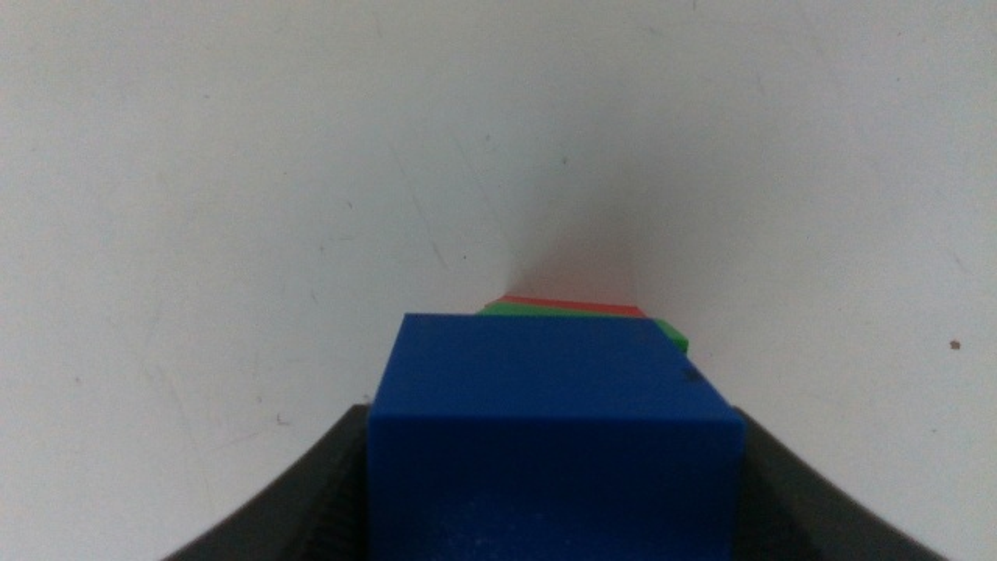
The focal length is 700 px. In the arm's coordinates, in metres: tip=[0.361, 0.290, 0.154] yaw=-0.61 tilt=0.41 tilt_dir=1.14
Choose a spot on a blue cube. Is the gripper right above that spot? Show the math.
Blue cube: pixel (555, 437)
Spot straight below the gripper: (531, 474)
Gap right in the image: about 0.003 m
Gap up in the image: about 0.007 m
Image right, in the arm's axes = (cos(yaw), sin(yaw)) = (cos(-0.61), sin(-0.61)) = (0.820, -0.573)
Image up, in the arm's axes = (-sin(yaw), cos(yaw)) = (0.573, 0.820)
Move = gap right * image right + gap up * image up = 0.003 * (0.820, -0.573) + 0.007 * (0.573, 0.820) = (0.006, 0.004) m
New position = tip + move = (0.361, 0.290) + (0.006, 0.004) = (0.367, 0.294) m
Distance to move = sqrt(0.006^2 + 0.004^2) = 0.007 m
Lined up (within 0.02 m)? 0.007 < 0.02, so yes
